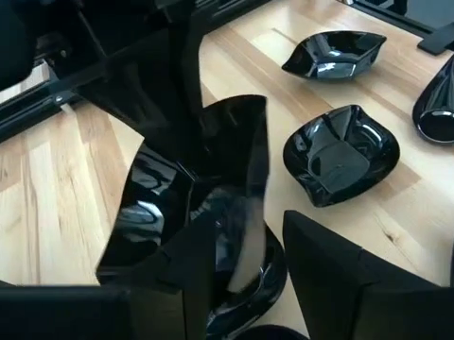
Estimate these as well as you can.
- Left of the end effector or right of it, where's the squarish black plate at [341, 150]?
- Right.
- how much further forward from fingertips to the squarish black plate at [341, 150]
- ~155 mm.
